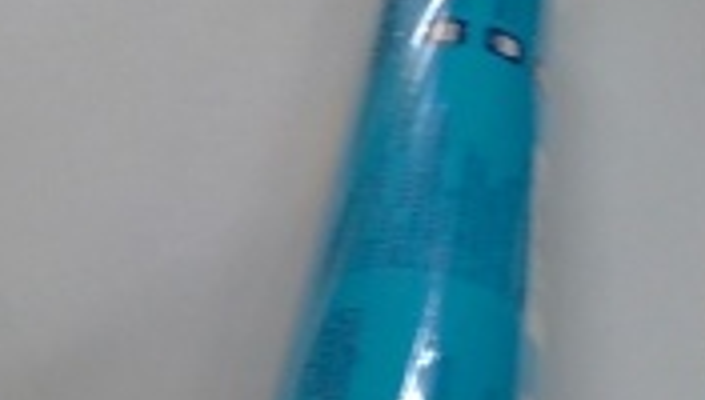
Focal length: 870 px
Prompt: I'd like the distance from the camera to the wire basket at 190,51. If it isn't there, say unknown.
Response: unknown

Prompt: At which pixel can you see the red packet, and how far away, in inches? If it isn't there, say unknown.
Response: unknown

Prompt: What's the z-distance of point 366,322 from the camera?
Response: About 7.7 inches.

Prompt: Give the pixel coordinates of a blue roll. If it isn't there, say unknown.
Response: 406,366

